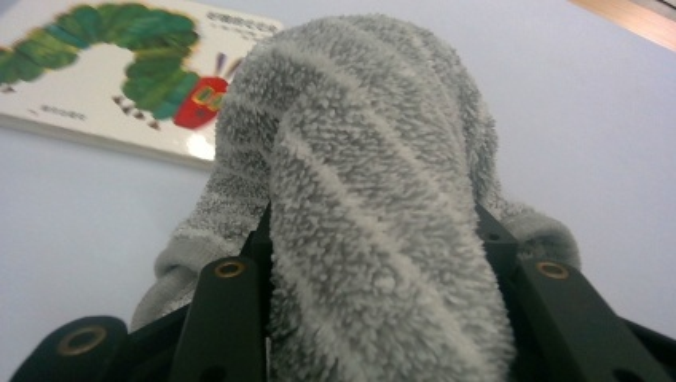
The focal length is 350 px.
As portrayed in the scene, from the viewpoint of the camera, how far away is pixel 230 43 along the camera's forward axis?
0.780ft

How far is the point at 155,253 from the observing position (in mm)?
172

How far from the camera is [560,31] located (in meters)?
0.288

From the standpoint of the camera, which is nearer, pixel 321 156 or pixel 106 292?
pixel 321 156

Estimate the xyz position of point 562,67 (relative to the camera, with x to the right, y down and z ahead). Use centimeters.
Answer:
(17.4, -9.5, 26.5)

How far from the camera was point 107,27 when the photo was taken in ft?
0.761

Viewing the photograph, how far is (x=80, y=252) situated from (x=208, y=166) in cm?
7.5

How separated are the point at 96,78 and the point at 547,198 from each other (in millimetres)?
284

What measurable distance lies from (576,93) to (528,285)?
0.252 m

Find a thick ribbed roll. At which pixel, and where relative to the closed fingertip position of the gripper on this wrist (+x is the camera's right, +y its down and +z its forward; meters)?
(375, 209), offset (-0.002, -0.003, -0.051)

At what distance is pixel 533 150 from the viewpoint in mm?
223

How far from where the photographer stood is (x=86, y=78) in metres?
0.211

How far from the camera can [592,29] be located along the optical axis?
0.962ft

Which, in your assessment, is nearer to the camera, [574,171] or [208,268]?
[208,268]

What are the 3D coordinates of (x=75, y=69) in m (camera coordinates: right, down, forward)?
(-0.162, -0.075, 0.213)

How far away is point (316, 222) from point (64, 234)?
174 mm

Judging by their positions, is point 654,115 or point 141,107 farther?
point 654,115

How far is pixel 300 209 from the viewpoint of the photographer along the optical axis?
6.6 centimetres
